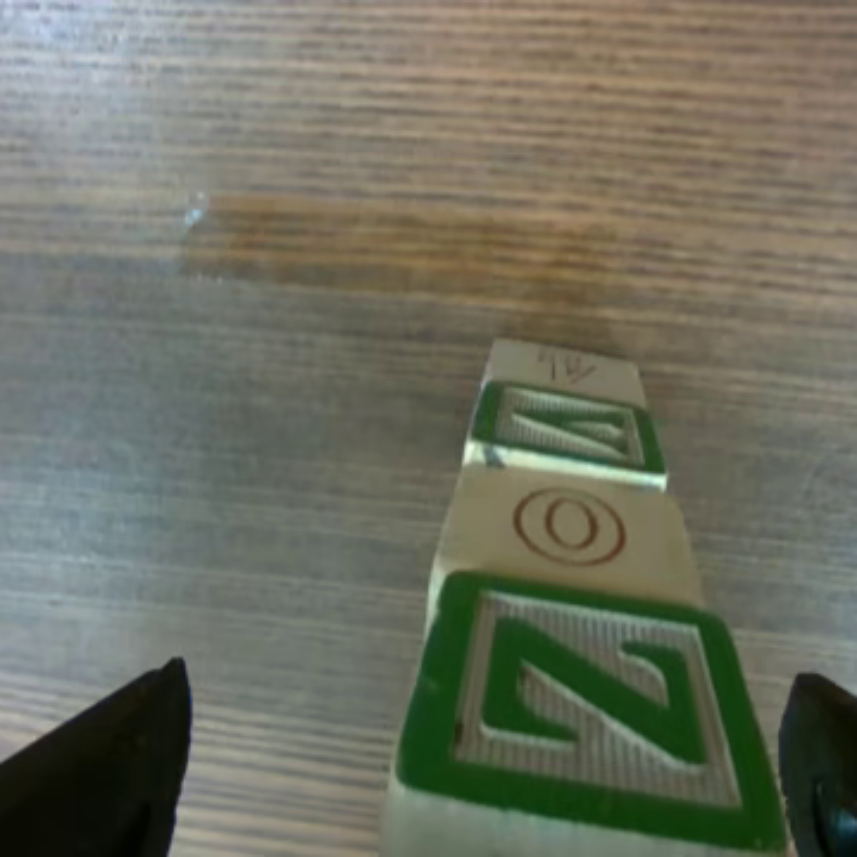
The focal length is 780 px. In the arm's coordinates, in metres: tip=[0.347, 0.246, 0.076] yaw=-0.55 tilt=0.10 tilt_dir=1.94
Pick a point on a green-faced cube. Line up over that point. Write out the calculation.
Green-faced cube: pixel (579, 751)
Where the gripper would land: (518, 442)
Error right in the picture ≈ 0.010 m
Error up in the picture ≈ 0.019 m, after correcting for the viewing angle (in raw pixels, the point is below the landing spot)
Picture right, in the arm's axes = (cos(yaw), sin(yaw)) = (cos(-0.55), sin(-0.55)) = (0.853, -0.523)
Picture up, in the arm's axes = (-sin(yaw), cos(yaw)) = (0.523, 0.853)
Move = error right × picture right + error up × picture up = 0.010 × (0.853, -0.523) + 0.019 × (0.523, 0.853) = (0.018, 0.011) m
Target = tip + move = (0.347, 0.246) + (0.018, 0.011) = (0.365, 0.257) m
Length of the move = √(0.018² + 0.011²) = 0.021 m
Lined up to begin with (within 0.02 m)? 0.021 ≥ 0.02, so no
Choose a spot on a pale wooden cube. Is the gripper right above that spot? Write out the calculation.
Pale wooden cube: pixel (532, 365)
Where the gripper would land: (518, 442)
Error right in the picture ≈ 0.003 m
Error up in the picture ≈ 0.023 m
Picture right, in the arm's axes = (cos(yaw), sin(yaw)) = (cos(-0.55), sin(-0.55)) = (0.853, -0.523)
Picture up, in the arm's axes = (-sin(yaw), cos(yaw)) = (0.523, 0.853)
Move = error right × picture right + error up × picture up = 0.003 × (0.853, -0.523) + 0.023 × (0.523, 0.853) = (0.015, 0.018) m
Target = tip + move = (0.347, 0.246) + (0.015, 0.018) = (0.362, 0.264) m
Length of the move = √(0.015² + 0.018²) = 0.023 m
Lined up (within 0.02 m)? 0.023 ≥ 0.02, so no
